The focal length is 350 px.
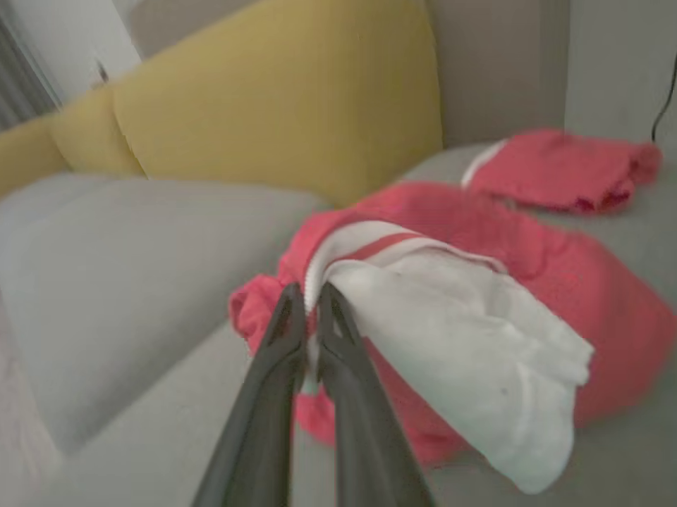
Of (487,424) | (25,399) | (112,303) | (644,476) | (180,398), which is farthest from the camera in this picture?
(25,399)

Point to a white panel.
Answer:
(467, 331)

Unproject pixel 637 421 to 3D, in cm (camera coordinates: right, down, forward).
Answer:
(16.3, 9.2, 18.8)

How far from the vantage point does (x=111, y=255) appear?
611 millimetres

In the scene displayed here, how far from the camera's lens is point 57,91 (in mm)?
2426

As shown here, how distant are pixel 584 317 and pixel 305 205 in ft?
1.70

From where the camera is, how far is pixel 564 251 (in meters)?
0.21

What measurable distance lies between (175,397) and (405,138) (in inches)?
23.37

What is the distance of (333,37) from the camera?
0.56 metres

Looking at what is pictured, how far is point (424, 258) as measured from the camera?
12.6cm

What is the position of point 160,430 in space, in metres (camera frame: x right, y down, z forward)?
(-0.143, 0.143, 0.258)

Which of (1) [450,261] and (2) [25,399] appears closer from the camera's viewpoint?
(1) [450,261]

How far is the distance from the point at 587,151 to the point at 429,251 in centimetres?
35.3

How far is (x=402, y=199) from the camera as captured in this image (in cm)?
17.4

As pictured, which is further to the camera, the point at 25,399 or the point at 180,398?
the point at 25,399

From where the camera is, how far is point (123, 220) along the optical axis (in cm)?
77.3

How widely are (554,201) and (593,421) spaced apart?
22.2cm

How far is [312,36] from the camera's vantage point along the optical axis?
1.854 feet
